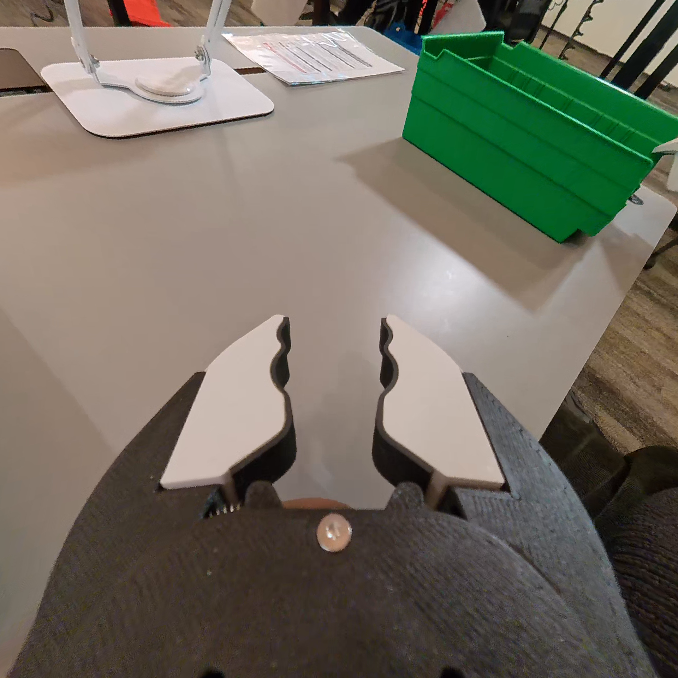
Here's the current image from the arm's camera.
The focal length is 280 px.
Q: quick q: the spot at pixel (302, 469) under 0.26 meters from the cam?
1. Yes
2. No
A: 1.
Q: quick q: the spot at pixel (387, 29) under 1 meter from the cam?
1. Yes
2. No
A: 2.
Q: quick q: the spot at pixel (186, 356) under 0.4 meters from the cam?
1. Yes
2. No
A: 1.
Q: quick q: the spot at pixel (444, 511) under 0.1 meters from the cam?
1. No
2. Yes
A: 2.
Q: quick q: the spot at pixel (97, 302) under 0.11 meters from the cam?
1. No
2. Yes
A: 1.
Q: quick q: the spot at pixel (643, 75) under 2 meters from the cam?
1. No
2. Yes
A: 1.
